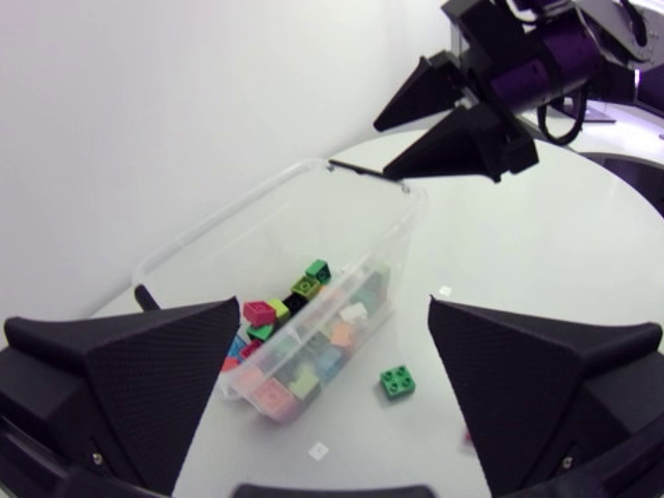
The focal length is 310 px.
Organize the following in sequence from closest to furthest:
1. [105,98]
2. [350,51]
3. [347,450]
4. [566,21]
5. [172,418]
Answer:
[172,418] → [566,21] → [347,450] → [105,98] → [350,51]

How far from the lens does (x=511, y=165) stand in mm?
155

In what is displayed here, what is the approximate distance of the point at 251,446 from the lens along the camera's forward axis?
0.975ft

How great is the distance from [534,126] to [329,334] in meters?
1.127

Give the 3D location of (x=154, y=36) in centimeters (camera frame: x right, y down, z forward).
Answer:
(-30.3, -35.1, 37.5)

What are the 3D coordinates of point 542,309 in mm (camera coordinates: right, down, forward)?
(308, 94, 380)

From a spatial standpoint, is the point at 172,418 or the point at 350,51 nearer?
the point at 172,418

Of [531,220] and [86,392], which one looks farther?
[531,220]

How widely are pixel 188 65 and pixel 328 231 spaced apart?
39.7 centimetres

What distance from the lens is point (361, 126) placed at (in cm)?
90.4

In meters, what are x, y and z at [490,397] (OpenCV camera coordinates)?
(0.040, 0.038, 0.066)

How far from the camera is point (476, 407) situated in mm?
72

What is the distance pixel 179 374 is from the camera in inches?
2.70

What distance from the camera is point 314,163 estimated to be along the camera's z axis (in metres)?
0.408

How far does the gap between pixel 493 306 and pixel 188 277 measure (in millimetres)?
400

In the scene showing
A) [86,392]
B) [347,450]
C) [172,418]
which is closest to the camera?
[86,392]

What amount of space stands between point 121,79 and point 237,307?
50.1 centimetres

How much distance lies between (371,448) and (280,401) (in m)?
0.114

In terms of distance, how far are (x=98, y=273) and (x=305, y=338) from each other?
48.3 cm

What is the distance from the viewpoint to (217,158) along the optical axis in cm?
59.3

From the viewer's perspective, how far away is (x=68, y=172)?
0.363 m

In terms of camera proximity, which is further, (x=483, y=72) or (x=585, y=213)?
(x=585, y=213)

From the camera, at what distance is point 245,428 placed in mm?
315
